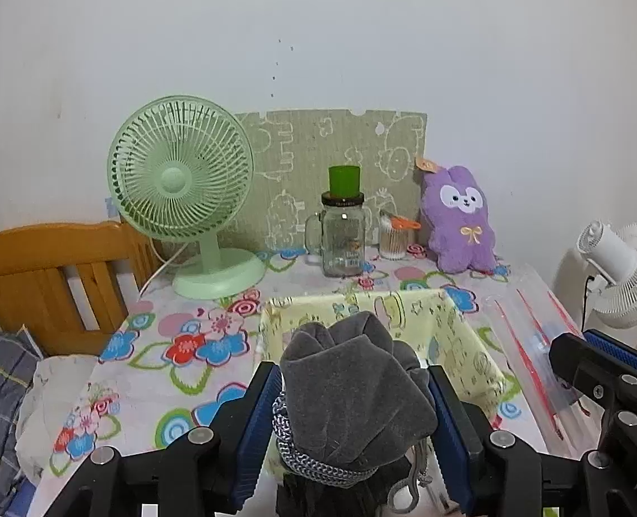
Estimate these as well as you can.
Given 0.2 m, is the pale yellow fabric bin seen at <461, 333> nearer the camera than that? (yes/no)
No.
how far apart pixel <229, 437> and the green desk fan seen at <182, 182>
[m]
0.405
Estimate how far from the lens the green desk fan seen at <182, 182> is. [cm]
42.0
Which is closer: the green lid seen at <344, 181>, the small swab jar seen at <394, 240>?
green lid
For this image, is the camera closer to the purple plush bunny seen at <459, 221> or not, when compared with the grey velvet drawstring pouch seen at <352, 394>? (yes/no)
No.
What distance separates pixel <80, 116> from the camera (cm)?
55.8
